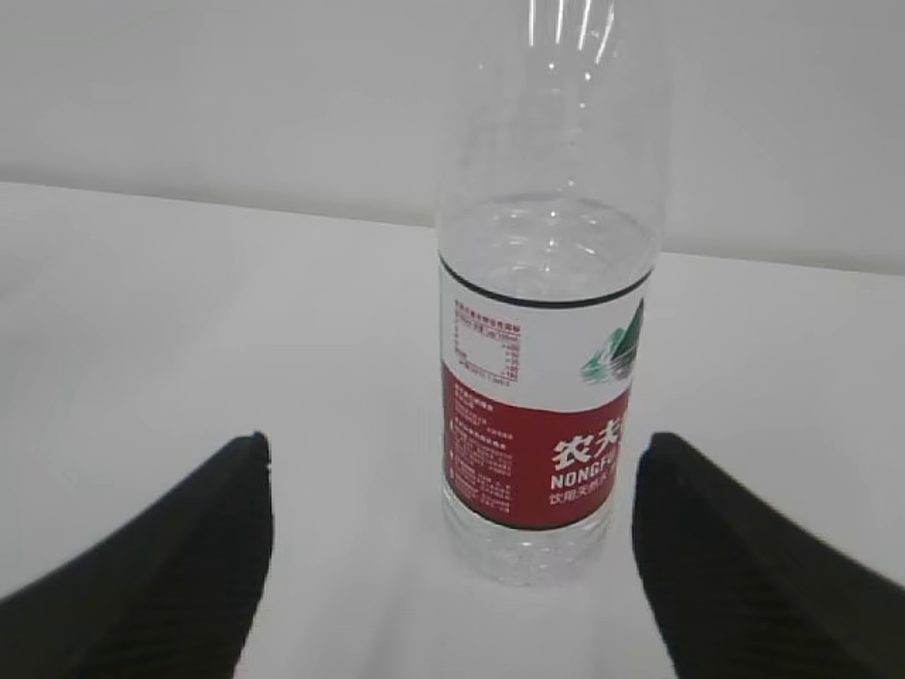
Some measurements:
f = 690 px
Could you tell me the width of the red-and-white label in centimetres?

5.5 cm

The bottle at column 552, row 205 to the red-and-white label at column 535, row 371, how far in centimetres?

4.6 cm

